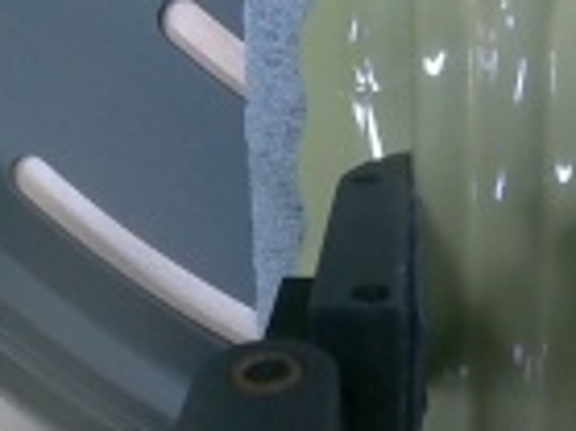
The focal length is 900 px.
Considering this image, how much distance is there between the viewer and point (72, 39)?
0.166 metres

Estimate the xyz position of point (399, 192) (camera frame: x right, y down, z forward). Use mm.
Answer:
(12, -2, 95)

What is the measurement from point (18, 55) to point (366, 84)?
8.2 cm

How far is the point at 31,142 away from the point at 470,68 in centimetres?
10.4

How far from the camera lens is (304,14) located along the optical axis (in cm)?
12.1

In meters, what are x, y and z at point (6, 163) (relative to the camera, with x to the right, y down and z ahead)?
(-0.051, -0.010, 0.174)

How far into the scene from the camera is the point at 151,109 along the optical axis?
165mm

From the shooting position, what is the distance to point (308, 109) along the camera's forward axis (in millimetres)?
123

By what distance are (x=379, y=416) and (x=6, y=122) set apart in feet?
0.381

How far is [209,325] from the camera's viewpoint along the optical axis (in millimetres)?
171

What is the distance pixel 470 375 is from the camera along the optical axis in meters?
0.096

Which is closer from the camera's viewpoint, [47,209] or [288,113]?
[288,113]

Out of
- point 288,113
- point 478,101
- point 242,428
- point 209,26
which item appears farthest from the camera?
point 209,26

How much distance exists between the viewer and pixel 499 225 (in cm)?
9.3

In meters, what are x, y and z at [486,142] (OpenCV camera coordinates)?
(0.021, -0.008, 0.092)

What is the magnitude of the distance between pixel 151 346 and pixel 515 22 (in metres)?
0.106

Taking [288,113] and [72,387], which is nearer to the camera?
[288,113]

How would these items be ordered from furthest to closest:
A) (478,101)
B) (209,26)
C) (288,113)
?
(209,26), (288,113), (478,101)

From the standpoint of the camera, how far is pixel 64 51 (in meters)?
0.167

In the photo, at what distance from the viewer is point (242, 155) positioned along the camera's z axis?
0.162m

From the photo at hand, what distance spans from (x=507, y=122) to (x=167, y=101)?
0.280 feet

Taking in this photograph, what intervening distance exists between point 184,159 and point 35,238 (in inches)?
1.28

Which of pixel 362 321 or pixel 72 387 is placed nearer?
pixel 362 321
